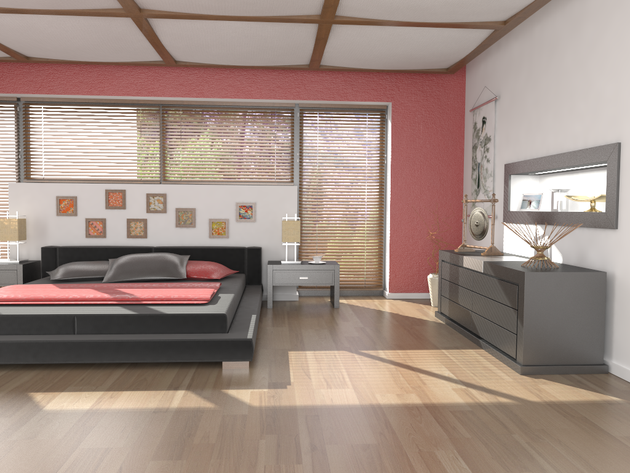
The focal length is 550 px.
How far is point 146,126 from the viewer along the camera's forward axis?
5.81 meters

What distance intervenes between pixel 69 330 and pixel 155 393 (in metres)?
0.87

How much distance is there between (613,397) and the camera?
9.31 feet

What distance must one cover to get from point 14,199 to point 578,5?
5255mm

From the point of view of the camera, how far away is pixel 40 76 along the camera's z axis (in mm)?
5535

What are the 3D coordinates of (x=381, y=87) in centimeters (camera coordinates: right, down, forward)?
(71, -158, 579)

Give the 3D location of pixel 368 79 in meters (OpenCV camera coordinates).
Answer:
(0.57, -1.66, 5.77)

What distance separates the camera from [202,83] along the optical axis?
18.5 feet

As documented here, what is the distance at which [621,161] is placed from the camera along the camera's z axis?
3.20 metres

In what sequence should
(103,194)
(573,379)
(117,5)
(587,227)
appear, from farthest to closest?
(103,194) > (117,5) > (587,227) > (573,379)

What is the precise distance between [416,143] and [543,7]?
196cm

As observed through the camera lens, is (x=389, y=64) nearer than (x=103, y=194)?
Yes

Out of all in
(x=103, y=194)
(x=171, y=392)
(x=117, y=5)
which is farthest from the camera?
(x=103, y=194)

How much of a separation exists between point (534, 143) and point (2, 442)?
13.0 ft

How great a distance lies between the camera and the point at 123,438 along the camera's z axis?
2287mm

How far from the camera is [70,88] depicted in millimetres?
5562

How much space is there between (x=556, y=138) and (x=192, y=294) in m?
2.83

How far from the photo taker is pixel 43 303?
3595 mm

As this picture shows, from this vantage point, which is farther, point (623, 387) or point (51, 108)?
point (51, 108)

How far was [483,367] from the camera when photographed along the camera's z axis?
11.0ft

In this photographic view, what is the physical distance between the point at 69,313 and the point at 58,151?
3.00 meters

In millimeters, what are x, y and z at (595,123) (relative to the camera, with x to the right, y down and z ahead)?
(1780, -716, 3458)

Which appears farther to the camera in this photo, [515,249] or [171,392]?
[515,249]
